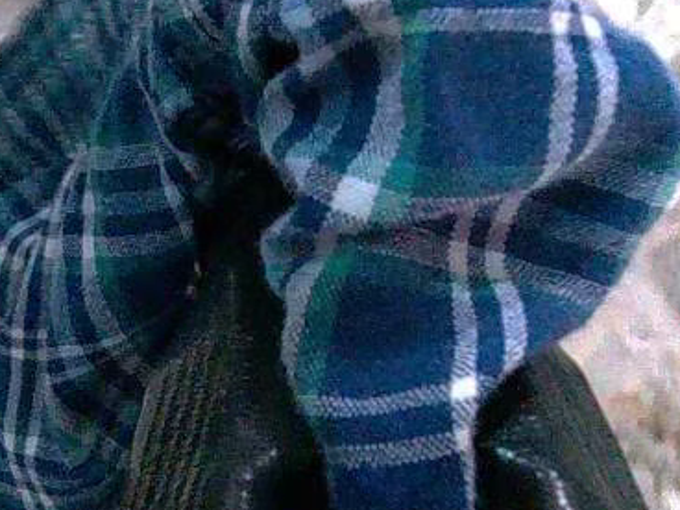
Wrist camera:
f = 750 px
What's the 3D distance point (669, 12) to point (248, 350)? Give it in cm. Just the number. 137.3
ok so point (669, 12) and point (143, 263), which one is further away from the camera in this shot point (669, 12)
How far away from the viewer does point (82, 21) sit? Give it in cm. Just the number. 11.0
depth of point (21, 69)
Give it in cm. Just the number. 11.8
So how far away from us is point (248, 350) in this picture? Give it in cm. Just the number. 6.3
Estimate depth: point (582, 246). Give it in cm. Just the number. 6.5
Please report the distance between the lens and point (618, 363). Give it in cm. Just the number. 107.0
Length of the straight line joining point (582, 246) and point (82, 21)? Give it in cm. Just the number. 8.3
